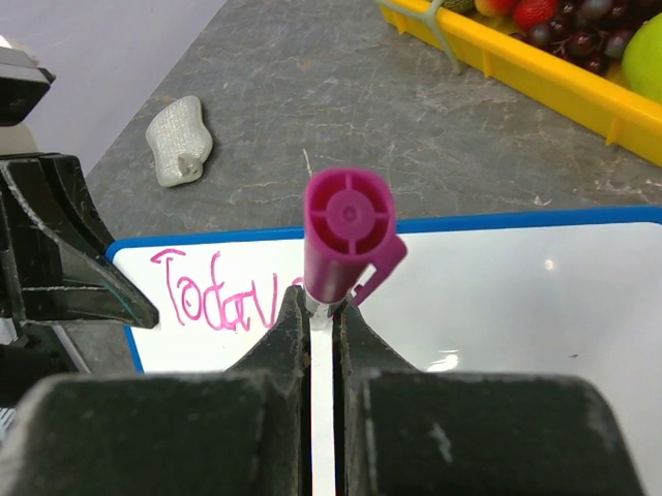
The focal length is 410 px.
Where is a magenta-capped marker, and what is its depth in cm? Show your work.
Position in the image: (350, 235)
Opposite edges: (304, 236), (396, 236)
Size in the image = 396 - 304 = 92 px
Physical size ≈ 1.2 cm
Depth = focal length · physical size / size in the image = 410 · 1.2 / 92 = 5.3 cm
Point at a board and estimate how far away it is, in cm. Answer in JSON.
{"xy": [541, 291], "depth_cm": 16.3}
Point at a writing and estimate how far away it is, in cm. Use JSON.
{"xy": [212, 305], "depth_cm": 23.3}
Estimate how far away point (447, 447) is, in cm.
3.1
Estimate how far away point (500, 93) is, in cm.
36.8
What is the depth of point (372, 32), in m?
0.47
